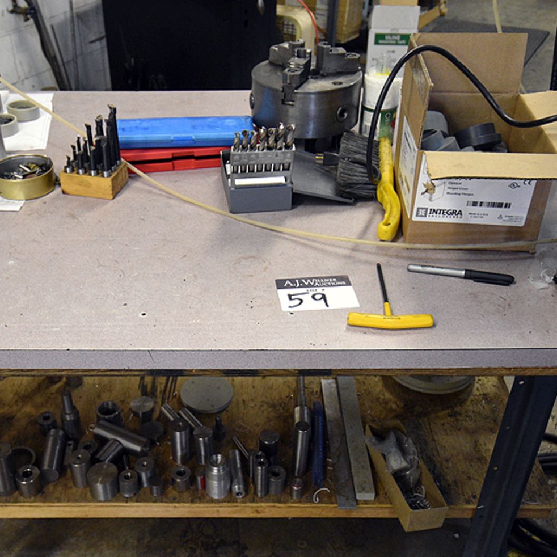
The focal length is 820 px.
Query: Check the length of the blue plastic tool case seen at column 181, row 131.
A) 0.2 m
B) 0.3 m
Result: B
